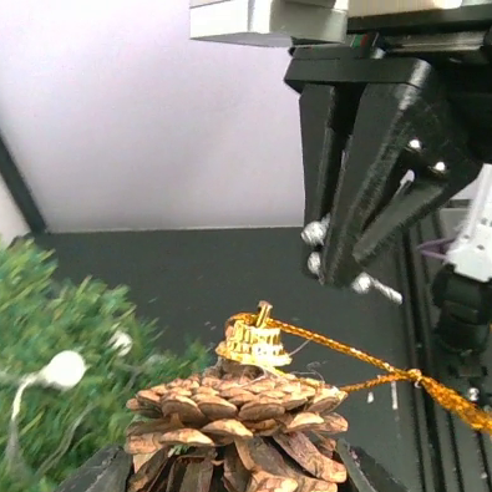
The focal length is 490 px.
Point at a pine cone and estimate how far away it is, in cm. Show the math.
Position in the image: (237, 473)
Opposite edges: (130, 479), (338, 484)
Size in the image = sqrt((338 - 130)^2 + (484 - 479)^2) = 208 px
Real size: about 3.6 cm
Distance from the camera = focal length * real size / size in the image = 490 * 3.6 / 208 = 8.5 cm
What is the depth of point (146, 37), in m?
0.73
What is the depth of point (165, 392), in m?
0.10
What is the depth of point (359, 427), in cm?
59.2
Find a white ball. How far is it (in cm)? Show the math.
Position in the image: (65, 370)
Opposite edges: (52, 385), (78, 355)
Size in the image = sqrt((78 - 52)^2 + (385 - 355)^2) = 40 px
Real size: about 1.7 cm
Distance from the camera = focal length * real size / size in the image = 490 * 1.7 / 40 = 20.8 cm
